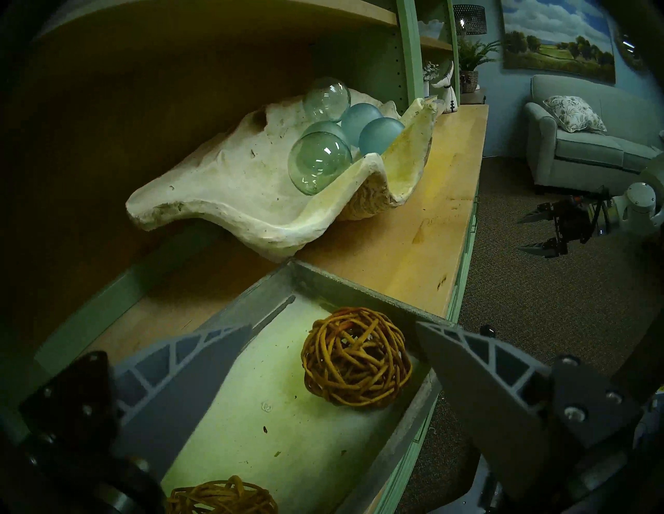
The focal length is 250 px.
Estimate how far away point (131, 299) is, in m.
0.378
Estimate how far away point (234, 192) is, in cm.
36.6
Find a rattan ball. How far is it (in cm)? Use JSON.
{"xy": [356, 363], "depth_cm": 16.1}
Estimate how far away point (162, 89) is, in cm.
36.8
